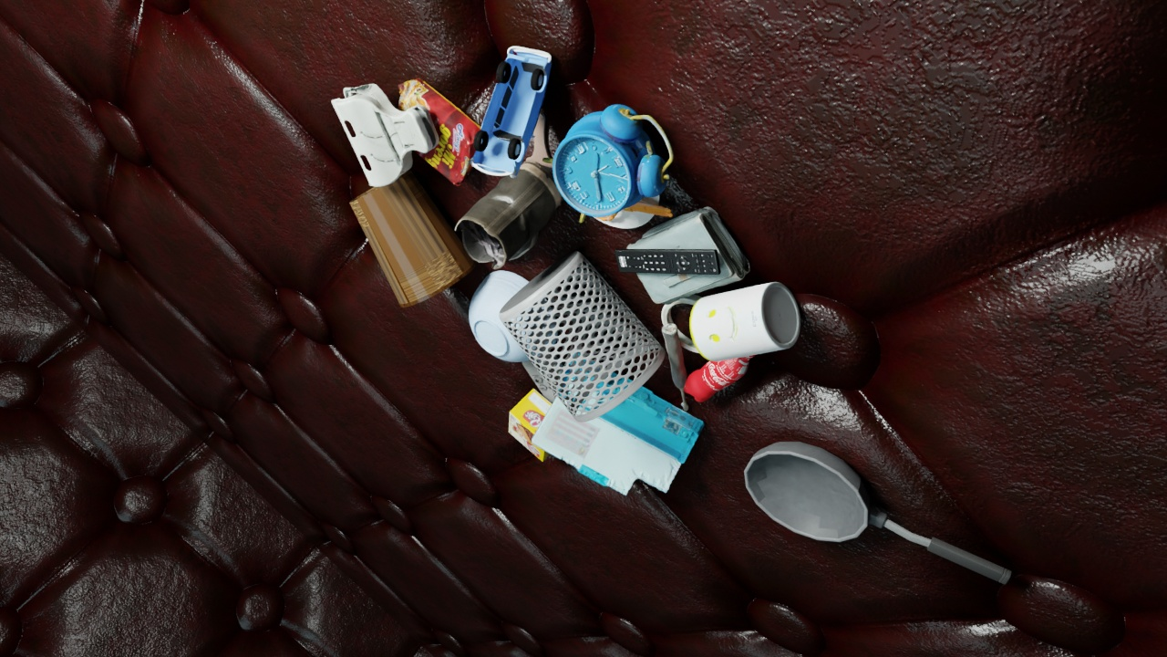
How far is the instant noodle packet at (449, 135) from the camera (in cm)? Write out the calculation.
Opposite edges: (398, 99), (470, 158)
Real span across the view ≈ 12.4 cm
Apparent span = √((470 − 398)² + (158 − 99)²) = 93 px
Focal length ≈ 840 px
Depth = focal length × real span / apparent span = 840 × 12.4 / 93 = 112.0 cm
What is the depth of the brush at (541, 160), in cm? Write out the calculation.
Opposite edges: (539, 115), (558, 206)
Real span across the view ≈ 11.8 cm
Apparent span = √((558 − 539)² + (206 − 115)²) = 93 px
Depth = focal length × real span / apparent span = 840 × 11.8 / 93 = 106.6 cm
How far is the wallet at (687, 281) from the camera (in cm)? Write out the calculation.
Opposite edges: (622, 271), (730, 233)
Real span across the view ≈ 13.9 cm
Apparent span = √((730 − 622)² + (271 − 233)²) = 114 px
Depth = focal length × real span / apparent span = 840 × 13.9 / 114 = 102.4 cm
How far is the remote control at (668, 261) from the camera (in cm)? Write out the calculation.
Opposite edges: (617, 261), (719, 262)
Real span across the view ≈ 12.2 cm
Apparent span = √((719 − 617)² + (262 − 261)²) = 102 px
Depth = focal length × real span / apparent span = 840 × 12.2 / 102 = 100.5 cm
